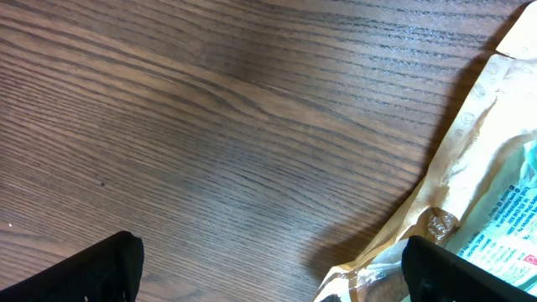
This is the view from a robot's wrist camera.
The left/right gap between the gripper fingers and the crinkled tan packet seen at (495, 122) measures 11.5 centimeters to the right.
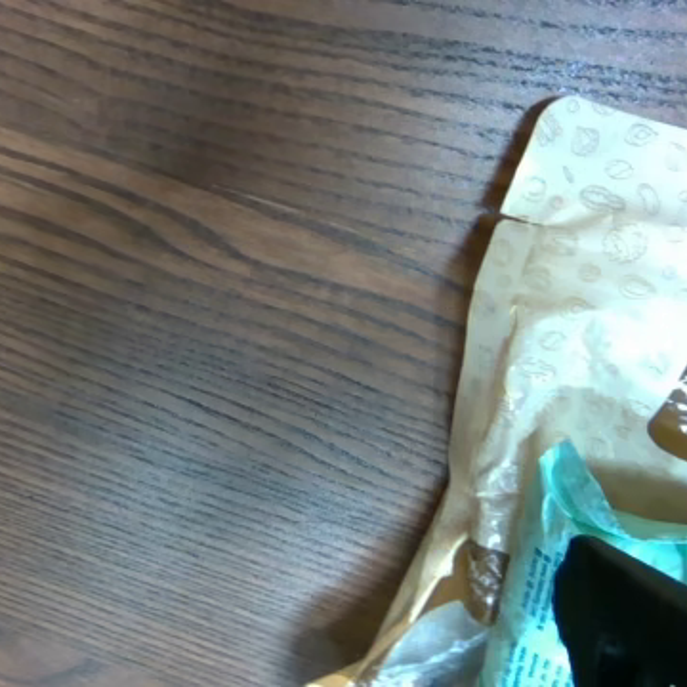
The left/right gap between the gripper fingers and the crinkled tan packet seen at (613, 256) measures 8.4 centimeters to the right.
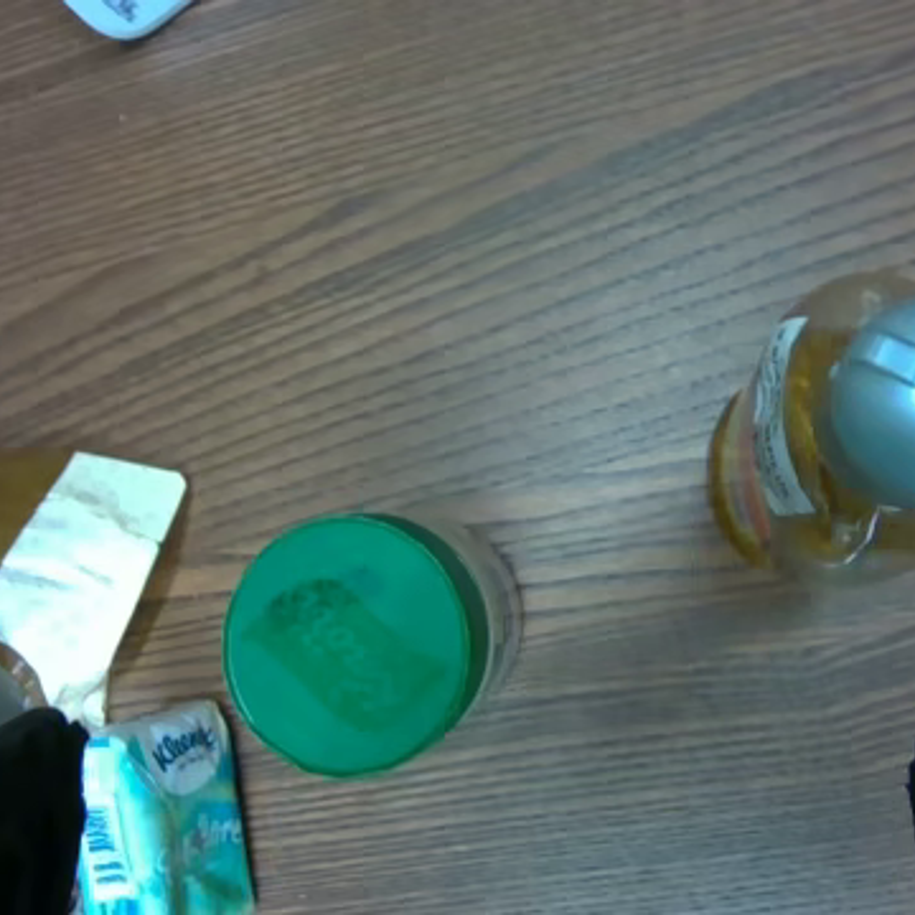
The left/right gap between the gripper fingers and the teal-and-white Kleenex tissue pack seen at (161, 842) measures 10.9 centimeters to the left.
